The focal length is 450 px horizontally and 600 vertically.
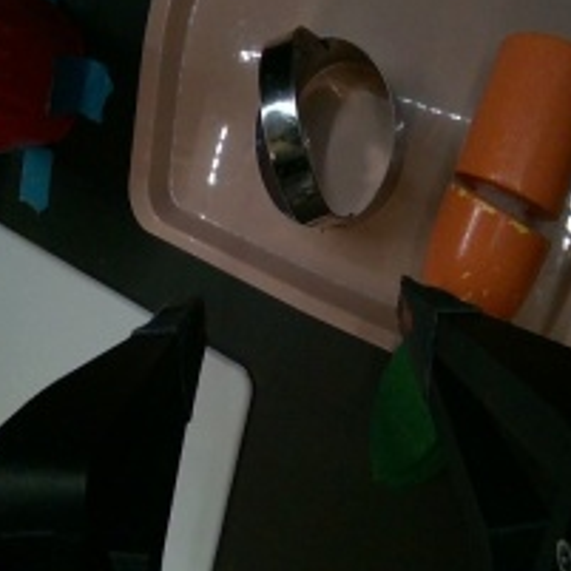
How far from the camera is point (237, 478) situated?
0.210 metres

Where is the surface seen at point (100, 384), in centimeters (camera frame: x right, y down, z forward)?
(-3.8, 1.5, 9.1)

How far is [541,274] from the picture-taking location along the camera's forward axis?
0.153 metres

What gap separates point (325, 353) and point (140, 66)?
131 millimetres

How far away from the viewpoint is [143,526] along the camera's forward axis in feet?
0.345

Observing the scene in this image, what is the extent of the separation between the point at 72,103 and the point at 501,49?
18.4cm

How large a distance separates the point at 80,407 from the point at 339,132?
0.400 feet

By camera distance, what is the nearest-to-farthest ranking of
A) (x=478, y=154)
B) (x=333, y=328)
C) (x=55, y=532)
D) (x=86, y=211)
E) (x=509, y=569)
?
(x=55, y=532)
(x=509, y=569)
(x=478, y=154)
(x=333, y=328)
(x=86, y=211)

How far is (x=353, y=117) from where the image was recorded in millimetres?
168

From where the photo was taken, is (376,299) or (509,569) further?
(376,299)

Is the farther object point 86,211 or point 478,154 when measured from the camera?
point 86,211

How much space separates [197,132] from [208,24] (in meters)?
0.036

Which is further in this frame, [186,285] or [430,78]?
[186,285]

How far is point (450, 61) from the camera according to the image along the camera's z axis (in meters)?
0.161

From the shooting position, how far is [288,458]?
0.200 meters

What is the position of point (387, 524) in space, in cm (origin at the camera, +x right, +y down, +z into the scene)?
(4.2, 7.3, 18.7)

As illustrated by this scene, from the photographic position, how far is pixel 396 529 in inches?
7.32

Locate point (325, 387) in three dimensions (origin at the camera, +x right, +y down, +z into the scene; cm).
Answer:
(1.7, 3.2, 19.1)

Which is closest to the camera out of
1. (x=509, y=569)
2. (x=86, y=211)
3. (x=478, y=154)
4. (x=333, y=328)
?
(x=509, y=569)

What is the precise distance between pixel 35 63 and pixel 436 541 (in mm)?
221

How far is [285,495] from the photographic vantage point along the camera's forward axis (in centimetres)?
20.2

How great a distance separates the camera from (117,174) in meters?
0.214
